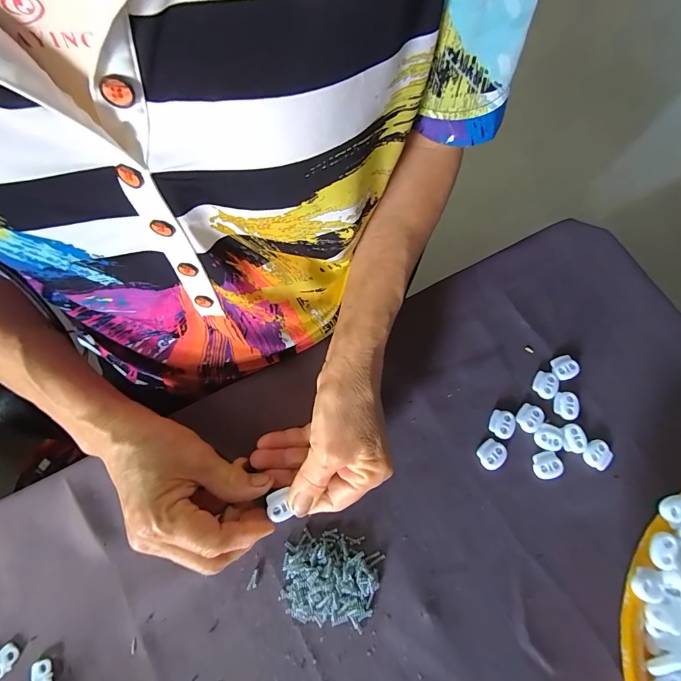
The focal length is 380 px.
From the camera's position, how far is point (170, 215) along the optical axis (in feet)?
0.572

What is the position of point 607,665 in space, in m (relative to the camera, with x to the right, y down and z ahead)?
(0.181, 0.219, 0.263)

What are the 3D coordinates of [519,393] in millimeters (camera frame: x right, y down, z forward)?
(149, 43, 318)

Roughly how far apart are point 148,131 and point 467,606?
0.337 m

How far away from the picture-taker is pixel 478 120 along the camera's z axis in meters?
0.230

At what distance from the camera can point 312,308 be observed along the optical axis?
291 mm

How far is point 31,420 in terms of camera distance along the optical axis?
356 mm

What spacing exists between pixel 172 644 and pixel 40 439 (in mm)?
683

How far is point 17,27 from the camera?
117 mm

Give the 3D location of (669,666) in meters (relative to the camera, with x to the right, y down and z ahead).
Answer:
(0.201, 0.199, 0.239)

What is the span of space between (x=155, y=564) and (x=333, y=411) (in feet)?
0.561

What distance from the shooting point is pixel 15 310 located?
255 mm

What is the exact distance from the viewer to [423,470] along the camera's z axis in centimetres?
29.6

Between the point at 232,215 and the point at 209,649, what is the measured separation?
278 millimetres

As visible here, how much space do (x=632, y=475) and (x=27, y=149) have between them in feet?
1.384

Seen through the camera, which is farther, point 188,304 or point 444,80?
point 188,304

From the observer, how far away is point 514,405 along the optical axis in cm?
31.5

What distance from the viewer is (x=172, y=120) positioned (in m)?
0.143

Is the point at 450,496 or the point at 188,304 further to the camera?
the point at 450,496

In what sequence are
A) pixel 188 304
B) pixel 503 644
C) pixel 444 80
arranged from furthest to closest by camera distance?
pixel 503 644
pixel 188 304
pixel 444 80

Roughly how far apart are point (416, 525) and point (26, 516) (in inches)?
11.06

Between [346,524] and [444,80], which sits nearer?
[444,80]

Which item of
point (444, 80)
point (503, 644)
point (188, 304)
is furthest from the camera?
point (503, 644)
